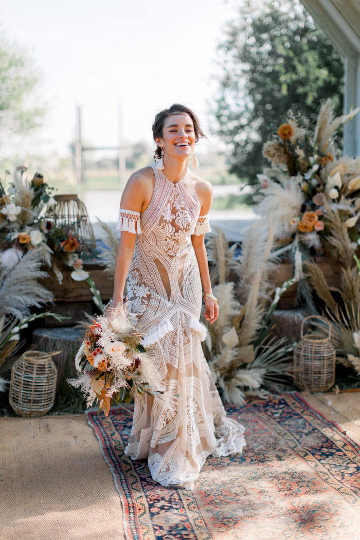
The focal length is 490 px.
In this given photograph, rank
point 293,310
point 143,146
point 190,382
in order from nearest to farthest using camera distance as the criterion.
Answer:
point 190,382 → point 293,310 → point 143,146

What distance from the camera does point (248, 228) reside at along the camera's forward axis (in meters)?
3.50

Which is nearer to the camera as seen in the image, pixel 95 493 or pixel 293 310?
pixel 95 493

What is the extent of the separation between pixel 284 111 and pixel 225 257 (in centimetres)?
534

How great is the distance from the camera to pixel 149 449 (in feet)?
8.16

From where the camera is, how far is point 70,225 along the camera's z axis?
3.64 metres

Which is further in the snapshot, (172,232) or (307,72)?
(307,72)

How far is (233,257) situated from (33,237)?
143 centimetres

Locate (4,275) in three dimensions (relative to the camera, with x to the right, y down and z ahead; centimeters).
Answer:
(-118, 4, 331)

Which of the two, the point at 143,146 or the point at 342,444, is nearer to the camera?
the point at 342,444

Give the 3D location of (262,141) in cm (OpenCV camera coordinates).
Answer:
(142, -222, 846)

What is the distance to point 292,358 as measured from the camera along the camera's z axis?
3723 mm

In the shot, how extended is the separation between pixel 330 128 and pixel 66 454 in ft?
10.2

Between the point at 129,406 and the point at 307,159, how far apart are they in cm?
239

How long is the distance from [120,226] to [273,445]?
1.47 metres

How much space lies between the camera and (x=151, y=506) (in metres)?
2.10

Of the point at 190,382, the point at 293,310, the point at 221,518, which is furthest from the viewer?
the point at 293,310

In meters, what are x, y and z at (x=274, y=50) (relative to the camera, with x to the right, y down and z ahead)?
(1.52, -3.53, 7.90)

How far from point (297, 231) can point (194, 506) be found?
246 cm

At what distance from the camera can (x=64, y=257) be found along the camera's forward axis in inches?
137

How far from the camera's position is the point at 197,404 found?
2.46m

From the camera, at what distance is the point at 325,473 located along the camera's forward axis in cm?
238

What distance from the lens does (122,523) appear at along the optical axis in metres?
1.96
